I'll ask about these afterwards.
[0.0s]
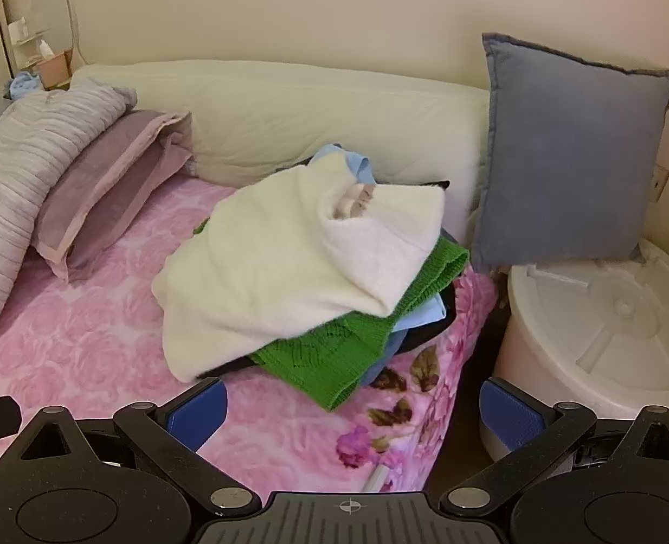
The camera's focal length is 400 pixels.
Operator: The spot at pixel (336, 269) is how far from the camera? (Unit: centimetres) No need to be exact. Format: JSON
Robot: {"answer_cm": 46}
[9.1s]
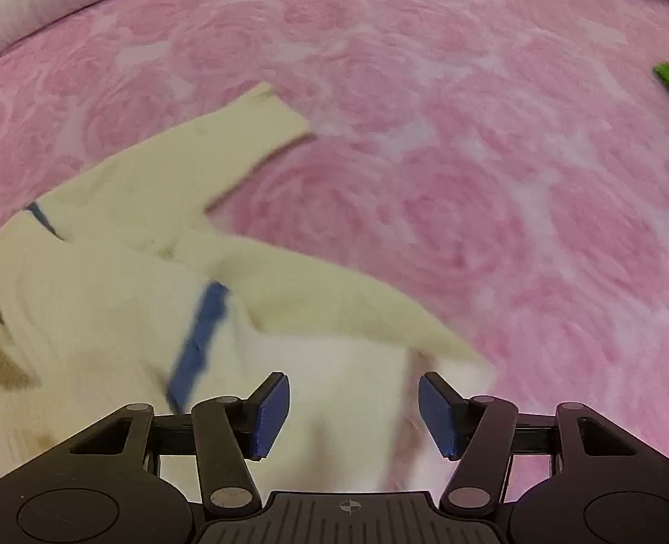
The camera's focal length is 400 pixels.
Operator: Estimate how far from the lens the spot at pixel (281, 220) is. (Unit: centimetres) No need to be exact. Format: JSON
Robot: {"answer_cm": 31}
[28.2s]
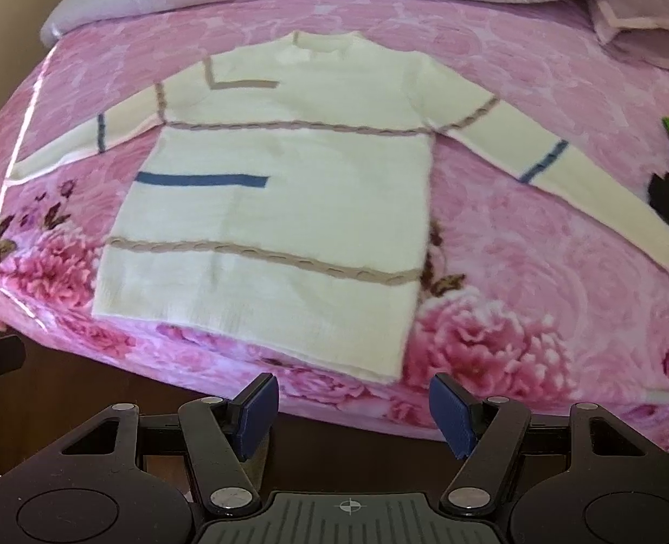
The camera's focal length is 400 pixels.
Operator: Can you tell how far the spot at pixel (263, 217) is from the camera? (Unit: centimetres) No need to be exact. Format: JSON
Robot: {"answer_cm": 52}
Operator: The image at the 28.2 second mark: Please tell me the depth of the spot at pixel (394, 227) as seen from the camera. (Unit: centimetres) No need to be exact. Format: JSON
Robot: {"answer_cm": 50}
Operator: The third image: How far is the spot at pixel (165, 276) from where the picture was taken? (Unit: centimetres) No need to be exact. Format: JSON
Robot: {"answer_cm": 49}
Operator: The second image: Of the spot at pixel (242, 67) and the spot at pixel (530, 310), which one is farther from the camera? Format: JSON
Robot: {"answer": "spot at pixel (242, 67)"}
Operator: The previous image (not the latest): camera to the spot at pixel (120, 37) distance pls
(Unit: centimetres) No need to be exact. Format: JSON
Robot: {"answer_cm": 43}
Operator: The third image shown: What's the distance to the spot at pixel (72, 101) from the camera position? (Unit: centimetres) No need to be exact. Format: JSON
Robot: {"answer_cm": 72}
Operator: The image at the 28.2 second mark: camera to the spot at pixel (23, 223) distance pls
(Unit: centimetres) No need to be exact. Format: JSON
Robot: {"answer_cm": 56}
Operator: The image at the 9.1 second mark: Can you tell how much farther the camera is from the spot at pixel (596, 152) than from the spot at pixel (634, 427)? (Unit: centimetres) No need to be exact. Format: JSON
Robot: {"answer_cm": 8}
